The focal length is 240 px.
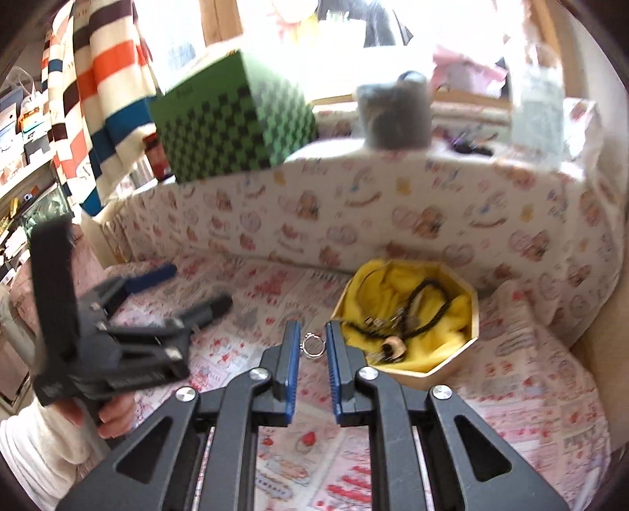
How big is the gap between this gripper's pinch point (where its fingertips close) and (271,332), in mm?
126

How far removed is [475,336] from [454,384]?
0.146ft

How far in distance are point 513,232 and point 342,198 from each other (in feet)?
0.606

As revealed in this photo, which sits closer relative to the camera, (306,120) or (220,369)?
(220,369)

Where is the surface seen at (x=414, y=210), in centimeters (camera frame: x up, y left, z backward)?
(5.4, -10.0, -21.7)

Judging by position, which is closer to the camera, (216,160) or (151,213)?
(216,160)

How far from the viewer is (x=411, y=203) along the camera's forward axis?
0.702ft

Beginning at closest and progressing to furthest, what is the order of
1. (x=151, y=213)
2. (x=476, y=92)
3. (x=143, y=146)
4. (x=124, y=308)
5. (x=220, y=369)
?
(x=220, y=369) < (x=476, y=92) < (x=124, y=308) < (x=143, y=146) < (x=151, y=213)

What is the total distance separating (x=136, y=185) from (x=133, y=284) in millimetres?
428

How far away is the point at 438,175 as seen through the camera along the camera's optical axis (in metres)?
0.184

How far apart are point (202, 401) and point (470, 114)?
0.366 m

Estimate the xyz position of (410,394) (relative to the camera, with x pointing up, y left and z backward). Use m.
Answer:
(-0.045, -0.034, -0.071)

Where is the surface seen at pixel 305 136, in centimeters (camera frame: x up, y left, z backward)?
(16.4, 0.9, -27.6)

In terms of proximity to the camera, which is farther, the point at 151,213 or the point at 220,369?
the point at 151,213

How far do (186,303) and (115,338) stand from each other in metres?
0.189

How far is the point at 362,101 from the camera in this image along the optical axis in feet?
0.631

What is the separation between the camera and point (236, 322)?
260 mm

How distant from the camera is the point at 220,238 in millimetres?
374

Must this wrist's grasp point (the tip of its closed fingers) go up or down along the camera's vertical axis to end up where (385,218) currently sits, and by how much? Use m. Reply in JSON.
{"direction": "up", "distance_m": 0.085}

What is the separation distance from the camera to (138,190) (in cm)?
42.0

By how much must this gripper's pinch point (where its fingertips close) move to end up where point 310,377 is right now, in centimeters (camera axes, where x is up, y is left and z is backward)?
(-6.0, 0.3, -6.3)

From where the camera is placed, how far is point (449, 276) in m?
0.198

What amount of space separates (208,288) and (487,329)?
0.346 metres

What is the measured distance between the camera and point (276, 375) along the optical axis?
0.078m

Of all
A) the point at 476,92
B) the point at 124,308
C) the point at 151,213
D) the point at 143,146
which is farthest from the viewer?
the point at 151,213

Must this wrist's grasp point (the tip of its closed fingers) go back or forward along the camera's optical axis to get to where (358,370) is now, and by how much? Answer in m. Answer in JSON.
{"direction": "back", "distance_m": 0.048}

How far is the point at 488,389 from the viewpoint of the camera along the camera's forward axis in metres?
0.141
